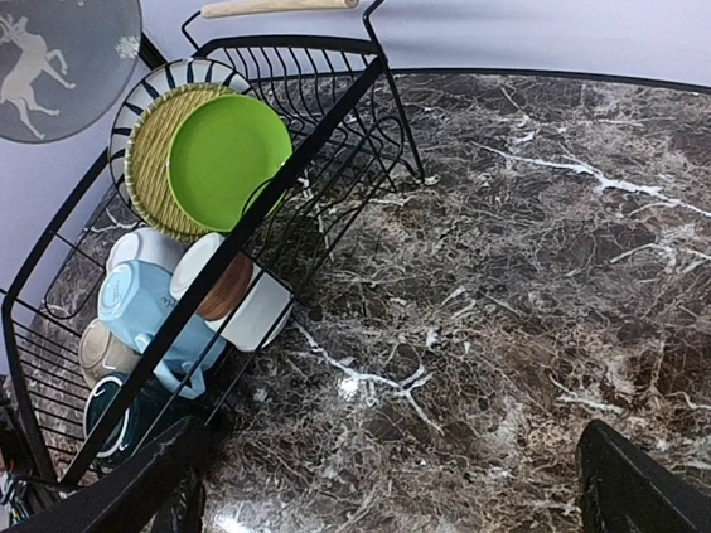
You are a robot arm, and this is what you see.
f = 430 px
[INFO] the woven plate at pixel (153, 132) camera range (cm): 39.6
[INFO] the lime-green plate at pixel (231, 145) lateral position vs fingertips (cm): 17.7 to the left
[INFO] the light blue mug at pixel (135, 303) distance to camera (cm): 30.0
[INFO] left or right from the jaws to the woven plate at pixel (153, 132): left
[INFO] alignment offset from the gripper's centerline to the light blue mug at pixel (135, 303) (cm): 20.5 to the left, then 9.4 down
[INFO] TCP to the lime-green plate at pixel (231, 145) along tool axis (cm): 37.8
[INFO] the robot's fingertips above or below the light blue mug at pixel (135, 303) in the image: below
